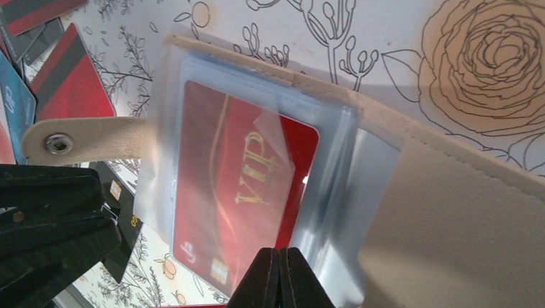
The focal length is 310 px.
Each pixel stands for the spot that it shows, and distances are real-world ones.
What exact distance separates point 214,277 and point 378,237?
0.09 meters

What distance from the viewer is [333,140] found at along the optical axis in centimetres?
8.7

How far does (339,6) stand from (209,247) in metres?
0.10

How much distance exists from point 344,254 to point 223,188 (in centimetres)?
4.8

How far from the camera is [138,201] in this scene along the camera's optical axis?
0.16m

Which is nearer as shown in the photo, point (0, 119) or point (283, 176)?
point (283, 176)

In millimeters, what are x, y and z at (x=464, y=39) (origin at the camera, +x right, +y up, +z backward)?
(46, 28, -73)

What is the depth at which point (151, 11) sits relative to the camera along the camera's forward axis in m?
0.13

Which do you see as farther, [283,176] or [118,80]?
[118,80]

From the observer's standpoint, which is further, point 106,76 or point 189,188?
point 106,76

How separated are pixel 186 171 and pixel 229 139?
0.094 feet

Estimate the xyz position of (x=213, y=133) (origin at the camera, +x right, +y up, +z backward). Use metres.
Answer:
(-0.021, 0.007, -0.109)

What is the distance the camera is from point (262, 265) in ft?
0.26

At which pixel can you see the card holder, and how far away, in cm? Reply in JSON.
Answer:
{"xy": [475, 231], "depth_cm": 5.7}

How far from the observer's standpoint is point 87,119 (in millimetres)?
126

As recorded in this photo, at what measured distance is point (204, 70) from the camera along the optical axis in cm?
10.5

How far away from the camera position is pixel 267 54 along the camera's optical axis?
103 millimetres

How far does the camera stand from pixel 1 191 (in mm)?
86
